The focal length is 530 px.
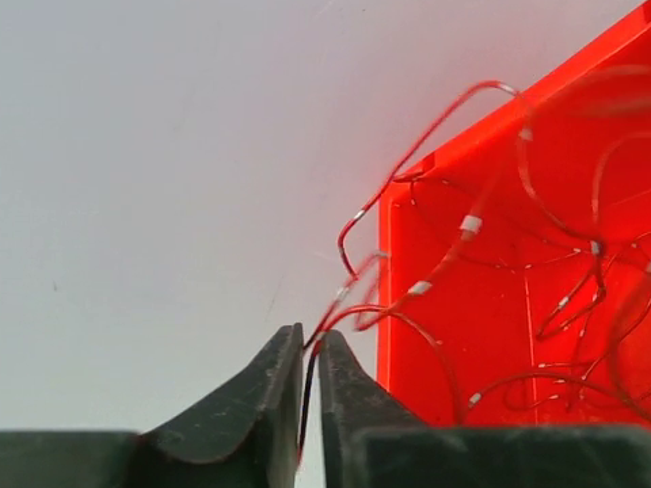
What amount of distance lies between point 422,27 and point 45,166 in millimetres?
141

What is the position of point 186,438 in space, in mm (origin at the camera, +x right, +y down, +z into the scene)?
(-19, 27, 72)

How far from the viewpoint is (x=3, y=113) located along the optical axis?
0.555ft

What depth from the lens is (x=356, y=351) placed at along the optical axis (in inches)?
10.49

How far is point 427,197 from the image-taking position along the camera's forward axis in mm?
207

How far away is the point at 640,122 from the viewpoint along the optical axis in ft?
0.52

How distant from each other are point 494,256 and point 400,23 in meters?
0.10

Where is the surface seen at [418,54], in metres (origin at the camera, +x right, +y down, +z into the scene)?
(0.035, -0.070, 0.202)

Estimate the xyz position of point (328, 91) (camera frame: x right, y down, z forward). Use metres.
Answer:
(0.001, -0.056, 0.199)

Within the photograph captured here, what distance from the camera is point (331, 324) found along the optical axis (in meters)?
0.25

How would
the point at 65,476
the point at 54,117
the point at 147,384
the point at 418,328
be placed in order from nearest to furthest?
1. the point at 65,476
2. the point at 54,117
3. the point at 418,328
4. the point at 147,384

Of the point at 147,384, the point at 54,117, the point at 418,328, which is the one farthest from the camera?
the point at 147,384

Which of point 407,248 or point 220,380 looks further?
point 220,380

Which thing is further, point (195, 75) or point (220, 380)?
point (220, 380)

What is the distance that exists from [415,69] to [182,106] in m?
0.09

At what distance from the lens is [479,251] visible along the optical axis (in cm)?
22.2

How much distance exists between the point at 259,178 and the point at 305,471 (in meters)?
0.18

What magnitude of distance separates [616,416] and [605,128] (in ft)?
0.34

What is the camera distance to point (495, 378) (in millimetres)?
210

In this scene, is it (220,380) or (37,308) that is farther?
(220,380)

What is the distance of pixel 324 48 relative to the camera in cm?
19.1

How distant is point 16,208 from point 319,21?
0.12 m

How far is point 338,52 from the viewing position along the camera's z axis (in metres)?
0.19
